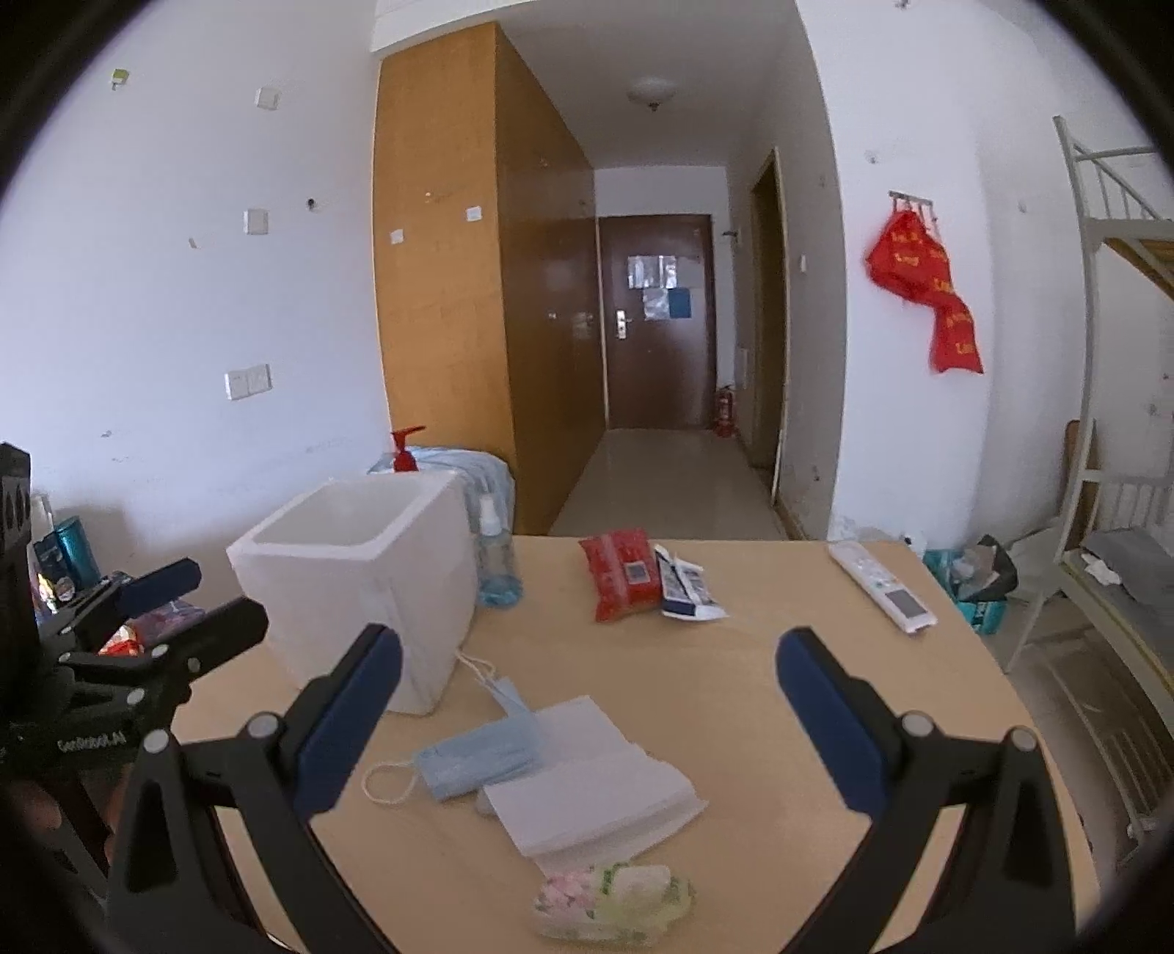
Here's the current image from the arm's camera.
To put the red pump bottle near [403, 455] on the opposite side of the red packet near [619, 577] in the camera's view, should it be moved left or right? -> right
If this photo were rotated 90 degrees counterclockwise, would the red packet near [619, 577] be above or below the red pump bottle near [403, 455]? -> above
